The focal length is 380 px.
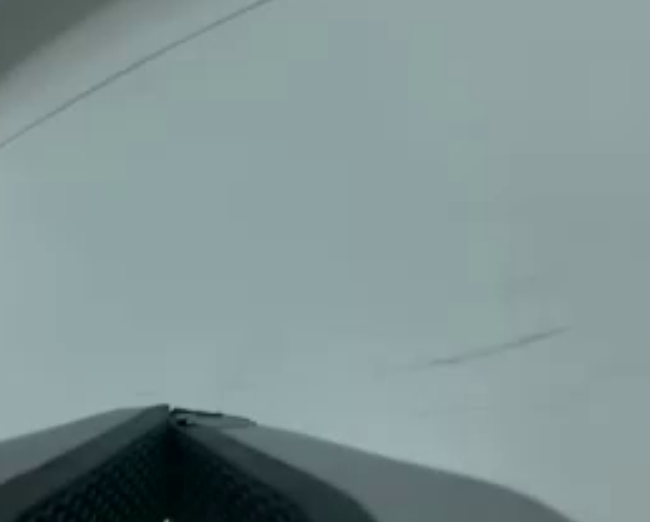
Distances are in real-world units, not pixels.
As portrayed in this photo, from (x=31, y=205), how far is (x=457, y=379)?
1.65 metres

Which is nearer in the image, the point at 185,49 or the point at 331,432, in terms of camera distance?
the point at 331,432

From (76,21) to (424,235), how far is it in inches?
76.31

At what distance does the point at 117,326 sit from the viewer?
3.606ft

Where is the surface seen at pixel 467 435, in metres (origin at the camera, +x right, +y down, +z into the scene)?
(0.343, 0.393, 0.901)

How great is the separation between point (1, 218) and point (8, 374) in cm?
74.0

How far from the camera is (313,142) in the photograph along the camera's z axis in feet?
3.61

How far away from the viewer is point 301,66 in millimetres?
1153

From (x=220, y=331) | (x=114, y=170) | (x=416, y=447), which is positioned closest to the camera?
(x=416, y=447)

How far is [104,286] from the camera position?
113.3 centimetres

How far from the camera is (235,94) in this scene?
1178mm

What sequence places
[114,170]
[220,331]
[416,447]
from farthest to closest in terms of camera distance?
[114,170], [220,331], [416,447]

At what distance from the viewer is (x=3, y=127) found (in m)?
1.42

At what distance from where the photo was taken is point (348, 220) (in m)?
1.04

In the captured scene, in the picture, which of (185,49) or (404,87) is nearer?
(404,87)

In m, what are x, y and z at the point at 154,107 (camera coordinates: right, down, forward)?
(-0.598, -0.575, 1.234)

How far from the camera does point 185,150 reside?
3.859 feet

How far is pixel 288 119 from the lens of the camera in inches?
44.49

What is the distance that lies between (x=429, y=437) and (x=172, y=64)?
1.45 metres

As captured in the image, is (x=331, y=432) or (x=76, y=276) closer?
(x=331, y=432)

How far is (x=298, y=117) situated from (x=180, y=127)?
1.384ft

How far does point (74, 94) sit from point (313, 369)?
152.1 centimetres

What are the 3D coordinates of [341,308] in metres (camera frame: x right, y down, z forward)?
(0.043, 0.120, 1.007)
